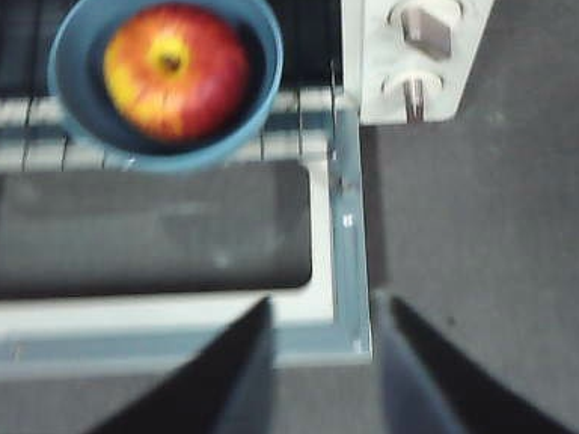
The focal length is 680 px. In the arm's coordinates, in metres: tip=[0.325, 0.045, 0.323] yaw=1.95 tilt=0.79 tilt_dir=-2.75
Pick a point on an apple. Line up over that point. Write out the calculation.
Apple: at (178, 71)
Spot straight below the gripper: (330, 429)
Gap right in the image ≈ -0.078 m
Gap up in the image ≈ 0.160 m
Image right, in the arm's axes = (cos(yaw), sin(yaw)) = (cos(1.95), sin(1.95)) = (-0.370, 0.929)
Image up, in the arm's axes = (-sin(yaw), cos(yaw)) = (-0.929, -0.370)
Move = gap right * image right + gap up * image up = -0.078 * (-0.370, 0.929) + 0.160 * (-0.929, -0.370) = (-0.120, -0.132) m
Goal = tip + move = (0.325, 0.045) + (-0.120, -0.132) = (0.205, -0.087) m
Distance to move = sqrt((-0.120)^2 + (-0.132)^2) = 0.178 m
Already lined up (within 0.02 m)? 0.178 >= 0.02, so no
